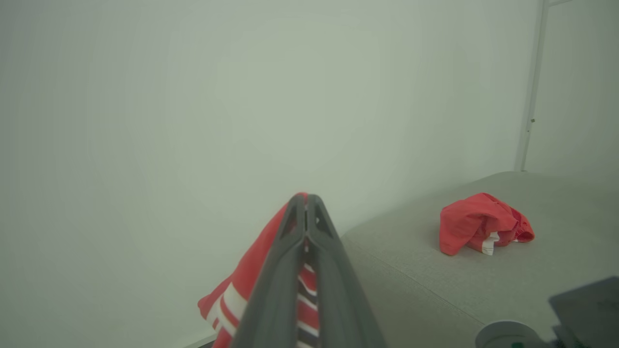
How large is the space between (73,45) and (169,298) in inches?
23.80

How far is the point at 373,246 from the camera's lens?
1.990 feet

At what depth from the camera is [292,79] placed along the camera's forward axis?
63.4cm

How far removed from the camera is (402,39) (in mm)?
780

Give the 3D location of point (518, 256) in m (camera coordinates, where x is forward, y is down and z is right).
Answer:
(0.475, 0.152, 0.429)

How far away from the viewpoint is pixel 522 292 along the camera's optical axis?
393 mm

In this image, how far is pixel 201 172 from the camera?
576 mm

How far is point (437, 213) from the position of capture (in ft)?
2.29

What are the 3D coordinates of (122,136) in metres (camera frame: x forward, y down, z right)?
(0.475, -0.099, -0.398)

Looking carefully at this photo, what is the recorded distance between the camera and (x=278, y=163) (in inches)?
26.67

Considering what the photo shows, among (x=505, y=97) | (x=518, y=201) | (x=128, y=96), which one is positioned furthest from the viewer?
(x=505, y=97)

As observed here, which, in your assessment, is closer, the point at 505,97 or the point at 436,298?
the point at 436,298

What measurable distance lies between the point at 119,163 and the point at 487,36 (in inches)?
57.51

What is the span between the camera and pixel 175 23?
1.555 ft

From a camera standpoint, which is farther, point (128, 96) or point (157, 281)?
point (157, 281)

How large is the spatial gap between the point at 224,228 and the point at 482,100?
51.83 inches

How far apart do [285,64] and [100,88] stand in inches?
16.05

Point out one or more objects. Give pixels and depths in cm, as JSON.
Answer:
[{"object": "plain red garment", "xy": [476, 224], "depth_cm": 48.0}]
